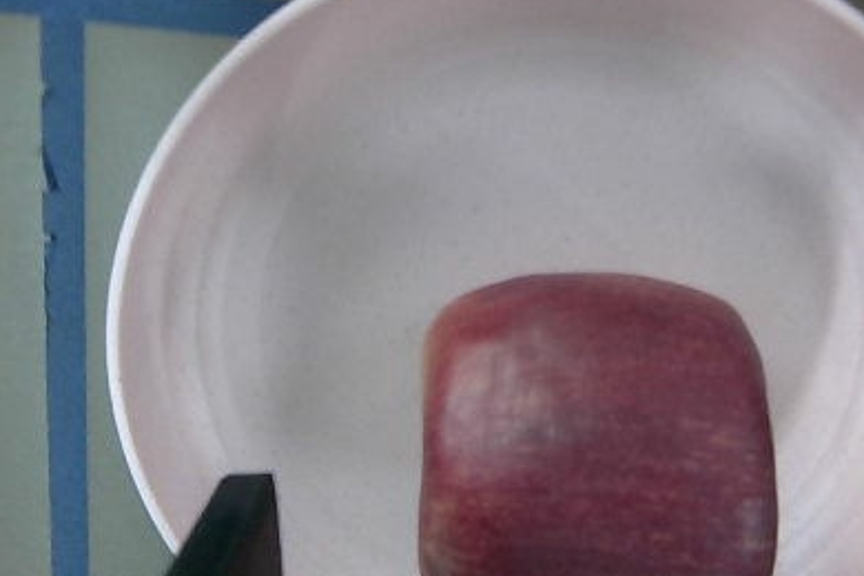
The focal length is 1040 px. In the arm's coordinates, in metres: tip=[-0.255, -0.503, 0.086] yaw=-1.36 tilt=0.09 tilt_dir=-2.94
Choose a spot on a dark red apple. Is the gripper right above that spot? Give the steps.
Dark red apple: at (599, 519)
Where the gripper would land: (582, 451)
Error right in the picture ~ 0.003 m
Error up in the picture ~ -0.011 m
Picture right, in the arm's axes = (cos(yaw), sin(yaw)) = (cos(-1.36), sin(-1.36)) = (0.209, -0.978)
Picture up, in the arm's axes = (-sin(yaw), cos(yaw)) = (0.978, 0.209)
Move = error right * picture right + error up * picture up = 0.003 * (0.209, -0.978) + (-0.011) * (0.978, 0.209) = (-0.010, -0.005) m
New position = tip + move = (-0.255, -0.503) + (-0.010, -0.005) = (-0.265, -0.508) m
Distance to move = sqrt((-0.010)**2 + (-0.005)**2) = 0.011 m
Lined up (within 0.02 m)? 0.011 < 0.02, so yes
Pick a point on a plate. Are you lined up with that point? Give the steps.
Plate: at (501, 100)
Where the gripper would land: (582, 451)
Error right in the picture ~ -0.014 m
Error up in the picture ~ 0.049 m
Picture right, in the arm's axes = (cos(yaw), sin(yaw)) = (cos(-1.36), sin(-1.36)) = (0.209, -0.978)
Picture up, in the arm's axes = (-sin(yaw), cos(yaw)) = (0.978, 0.209)
Move = error right * picture right + error up * picture up = -0.014 * (0.209, -0.978) + 0.049 * (0.978, 0.209) = (0.045, 0.024) m
New position = tip + move = (-0.255, -0.503) + (0.045, 0.024) = (-0.210, -0.479) m
Distance to move = sqrt(0.045**2 + 0.024**2) = 0.051 m
Lined up (within 0.02 m)? 0.051 >= 0.02, so no
